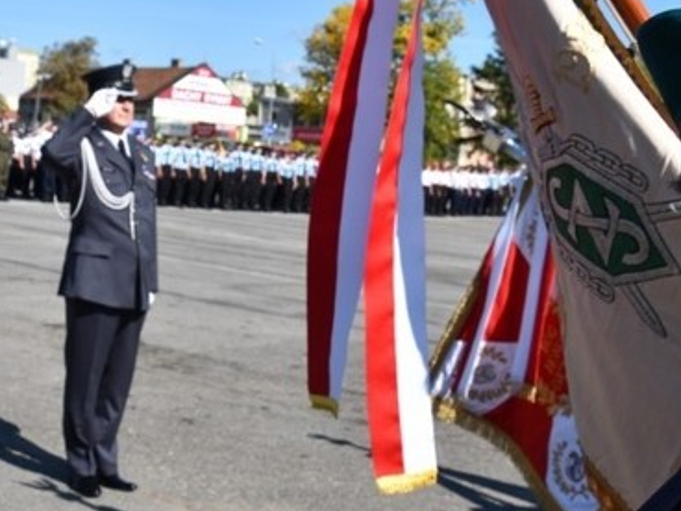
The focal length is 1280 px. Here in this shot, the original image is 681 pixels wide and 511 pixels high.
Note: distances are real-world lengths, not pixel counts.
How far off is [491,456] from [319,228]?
482cm

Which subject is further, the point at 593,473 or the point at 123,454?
the point at 123,454

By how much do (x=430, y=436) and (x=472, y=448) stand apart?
183 inches

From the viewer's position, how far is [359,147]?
3.73 meters

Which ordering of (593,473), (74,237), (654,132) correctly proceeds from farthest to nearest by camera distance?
(74,237), (593,473), (654,132)

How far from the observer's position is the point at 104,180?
695 cm

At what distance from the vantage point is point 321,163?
3.65 metres

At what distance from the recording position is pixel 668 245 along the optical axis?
3.05 metres

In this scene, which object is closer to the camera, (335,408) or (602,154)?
(602,154)

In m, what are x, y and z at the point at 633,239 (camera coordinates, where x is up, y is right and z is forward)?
(0.04, 0.71, 3.15)

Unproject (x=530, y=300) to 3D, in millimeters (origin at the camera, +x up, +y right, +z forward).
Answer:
(-157, 651, 4459)

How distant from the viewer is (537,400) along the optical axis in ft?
14.2

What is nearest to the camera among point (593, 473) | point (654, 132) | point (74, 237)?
point (654, 132)

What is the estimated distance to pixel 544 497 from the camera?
165 inches

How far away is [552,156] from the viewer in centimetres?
341

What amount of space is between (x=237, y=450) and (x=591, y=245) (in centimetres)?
453

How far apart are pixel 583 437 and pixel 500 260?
1138 millimetres

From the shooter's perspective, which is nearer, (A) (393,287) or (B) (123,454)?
(A) (393,287)

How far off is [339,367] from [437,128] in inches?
1974

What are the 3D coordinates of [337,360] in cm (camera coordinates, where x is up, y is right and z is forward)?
(-31, -1, 385)

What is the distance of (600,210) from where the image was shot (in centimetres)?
323

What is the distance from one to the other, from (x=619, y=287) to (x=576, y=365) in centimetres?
41

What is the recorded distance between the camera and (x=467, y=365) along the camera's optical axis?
4.53 m
